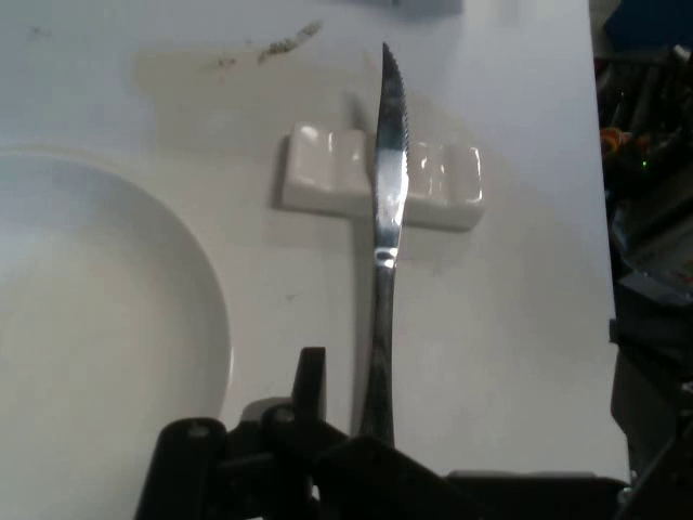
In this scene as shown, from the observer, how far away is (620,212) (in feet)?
2.28

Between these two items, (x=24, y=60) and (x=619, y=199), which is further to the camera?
(x=619, y=199)

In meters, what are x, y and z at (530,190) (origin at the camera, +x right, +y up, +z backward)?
(0.102, 0.038, -0.365)

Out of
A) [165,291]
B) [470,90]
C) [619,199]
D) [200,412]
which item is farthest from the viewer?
[619,199]

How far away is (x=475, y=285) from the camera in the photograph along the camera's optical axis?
338 mm

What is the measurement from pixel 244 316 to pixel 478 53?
214 mm

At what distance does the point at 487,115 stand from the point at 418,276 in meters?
0.11

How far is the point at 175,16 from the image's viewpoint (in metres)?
0.36

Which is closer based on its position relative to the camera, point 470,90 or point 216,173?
point 216,173

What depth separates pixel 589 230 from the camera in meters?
0.36

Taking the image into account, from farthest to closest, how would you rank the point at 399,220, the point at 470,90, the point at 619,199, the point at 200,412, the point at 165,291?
the point at 619,199 > the point at 470,90 > the point at 399,220 > the point at 165,291 > the point at 200,412

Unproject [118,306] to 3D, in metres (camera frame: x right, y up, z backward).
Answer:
(-0.103, -0.021, -0.296)

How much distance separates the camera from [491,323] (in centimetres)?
33.2

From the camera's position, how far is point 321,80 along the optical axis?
0.37 meters

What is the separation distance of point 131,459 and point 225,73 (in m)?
0.20

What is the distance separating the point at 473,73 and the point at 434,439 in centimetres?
21.3

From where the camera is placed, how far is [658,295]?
70.3 cm

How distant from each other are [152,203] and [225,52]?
11.4 centimetres

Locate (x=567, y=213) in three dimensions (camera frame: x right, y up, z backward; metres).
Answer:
(0.122, 0.025, -0.364)

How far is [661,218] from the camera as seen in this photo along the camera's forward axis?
643mm

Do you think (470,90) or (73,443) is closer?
(73,443)

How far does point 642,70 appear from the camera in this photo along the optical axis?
72.6 centimetres

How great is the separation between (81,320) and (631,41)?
106.1 centimetres
